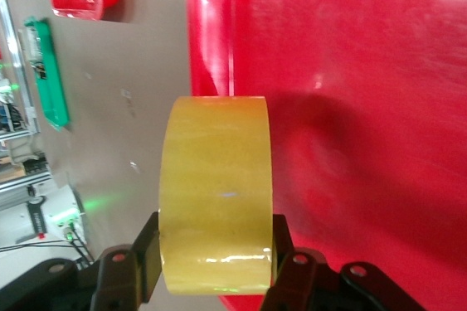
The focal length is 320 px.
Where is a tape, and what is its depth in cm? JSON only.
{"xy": [216, 192], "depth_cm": 13.8}
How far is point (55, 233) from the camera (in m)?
1.09
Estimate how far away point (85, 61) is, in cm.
64.8
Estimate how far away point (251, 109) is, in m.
0.16
